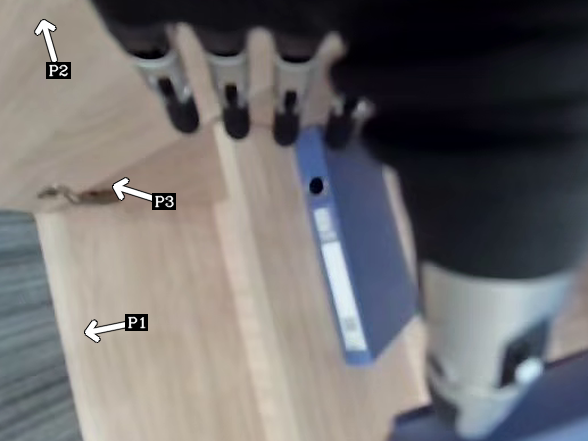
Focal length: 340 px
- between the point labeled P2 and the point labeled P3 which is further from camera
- The point labeled P3 is the farther one.
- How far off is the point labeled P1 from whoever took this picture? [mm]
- It's roughly 565 mm from the lens.
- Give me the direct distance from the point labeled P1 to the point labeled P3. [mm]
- That's roughly 259 mm.
